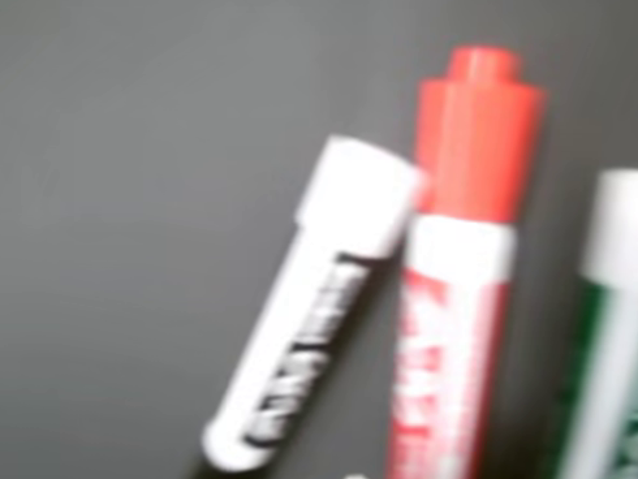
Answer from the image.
Which sits in front relative to the camera, the spot at (x=232, y=42) or the red marker at (x=460, y=305)?
Of the spot at (x=232, y=42) and the red marker at (x=460, y=305), nearest the camera position is the red marker at (x=460, y=305).
Which sits in front relative to the camera, the spot at (x=241, y=341) or the black marker at (x=296, y=331)?
Of the spot at (x=241, y=341) and the black marker at (x=296, y=331), nearest the camera position is the black marker at (x=296, y=331).
Give me the range from the camera to the spot at (x=270, y=284).
Looking through the camera, the spot at (x=270, y=284) is about 13.1 centimetres away.
Guess how far the spot at (x=134, y=124) is from the lens.
The camera's distance to the spot at (x=134, y=124) comes out to 13.2 centimetres.
How far away does the spot at (x=22, y=109) sit from the point where this was shot?
The z-distance from the camera to the spot at (x=22, y=109) is 14.3 centimetres.
The spot at (x=384, y=465) is less than 10 centimetres from camera, true? True or false?
false
